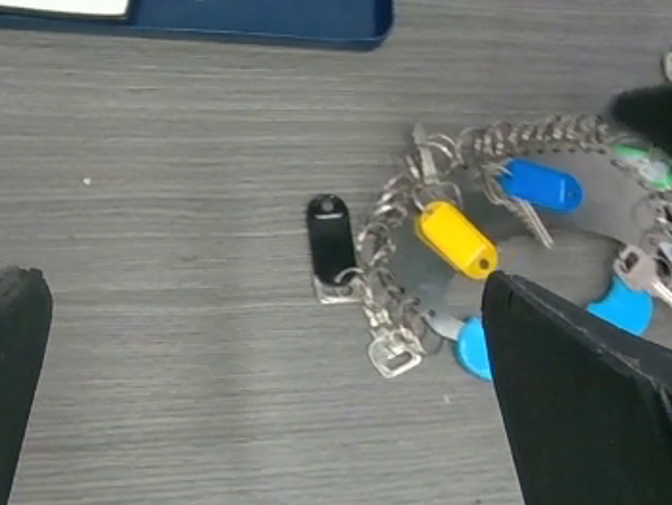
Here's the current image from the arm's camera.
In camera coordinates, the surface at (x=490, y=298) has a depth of 152 mm.
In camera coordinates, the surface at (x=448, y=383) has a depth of 388 mm.
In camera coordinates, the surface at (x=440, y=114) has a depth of 418 mm.
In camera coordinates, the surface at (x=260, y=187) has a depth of 382 mm.
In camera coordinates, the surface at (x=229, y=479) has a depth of 350 mm.
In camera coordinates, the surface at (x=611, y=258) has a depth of 429 mm.
